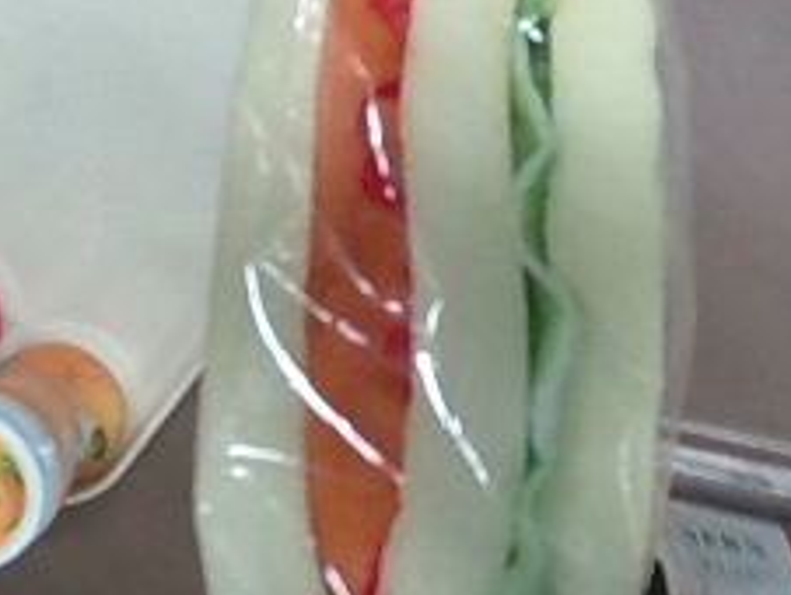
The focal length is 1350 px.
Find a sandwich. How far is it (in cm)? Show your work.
Location: (446, 313)
Opposite edges: (203, 374), (659, 421)
Size in pixels = sqrt((659 - 203)^2 + (421 - 374)^2) = 458 px
Actual size: about 4.8 cm
Distance = focal length * actual size / size in pixels = 1350 * 4.8 / 458 = 14.1 cm
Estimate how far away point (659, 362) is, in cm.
14.1
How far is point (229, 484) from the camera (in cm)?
13.7
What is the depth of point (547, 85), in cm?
15.4
